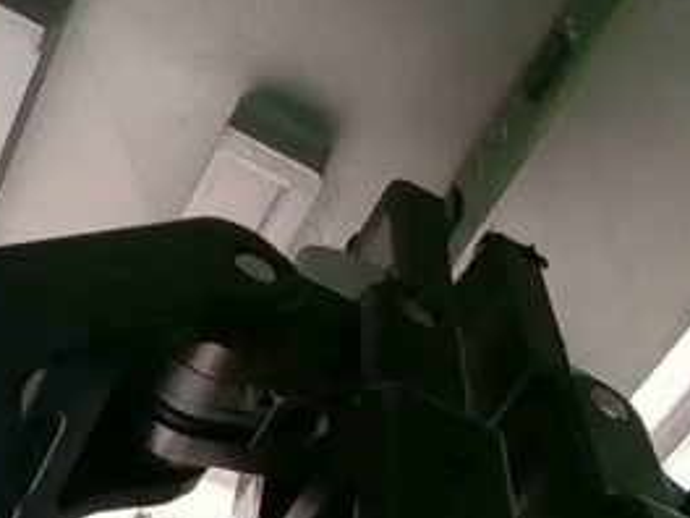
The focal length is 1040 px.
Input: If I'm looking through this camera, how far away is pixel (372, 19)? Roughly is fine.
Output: 165 mm from the camera.
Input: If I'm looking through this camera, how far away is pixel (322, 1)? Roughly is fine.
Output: 165 mm from the camera.
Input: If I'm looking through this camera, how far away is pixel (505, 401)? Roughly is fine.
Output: 128 mm from the camera.
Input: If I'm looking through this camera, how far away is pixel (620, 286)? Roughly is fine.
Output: 183 mm from the camera.
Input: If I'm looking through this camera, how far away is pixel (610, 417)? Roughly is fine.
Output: 122 mm from the camera.
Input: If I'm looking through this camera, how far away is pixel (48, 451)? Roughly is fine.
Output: 92 mm from the camera.
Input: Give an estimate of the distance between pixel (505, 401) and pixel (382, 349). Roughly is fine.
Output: Somewhere around 24 mm.
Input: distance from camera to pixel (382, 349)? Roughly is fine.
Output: That's 112 mm.
